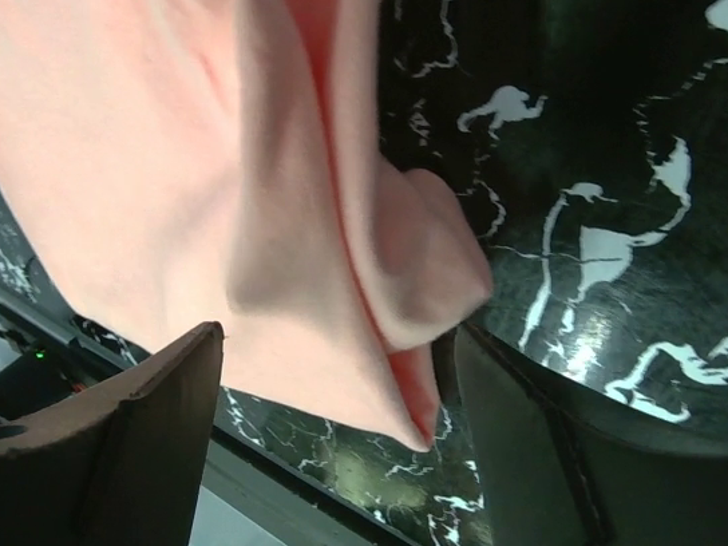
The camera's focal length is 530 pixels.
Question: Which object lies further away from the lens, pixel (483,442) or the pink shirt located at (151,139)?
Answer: pink shirt located at (151,139)

